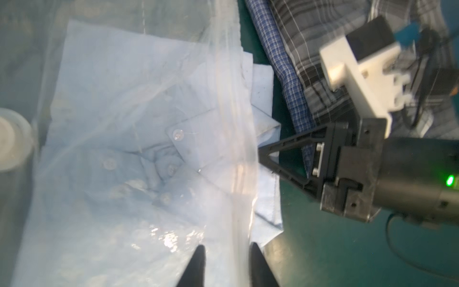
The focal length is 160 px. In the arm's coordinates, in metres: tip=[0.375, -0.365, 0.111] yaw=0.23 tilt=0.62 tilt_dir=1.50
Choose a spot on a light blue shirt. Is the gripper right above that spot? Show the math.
Light blue shirt: at (118, 87)
Spot straight below the gripper: (211, 205)
Error right in the picture ≈ -0.096 m
Error up in the picture ≈ 0.113 m
Picture right, in the arm's axes = (cos(yaw), sin(yaw)) = (cos(0.23), sin(0.23)) = (0.974, 0.228)
Picture up, in the arm's axes = (-sin(yaw), cos(yaw)) = (-0.228, 0.974)
Move = error right × picture right + error up × picture up = -0.096 × (0.974, 0.228) + 0.113 × (-0.228, 0.974) = (-0.119, 0.088) m
Goal = tip + move = (0.375, -0.365) + (-0.119, 0.088) = (0.256, -0.277) m
Length of the move = √((-0.119)² + 0.088²) = 0.148 m
Lined up (within 0.02 m)? 0.148 ≥ 0.02, so no
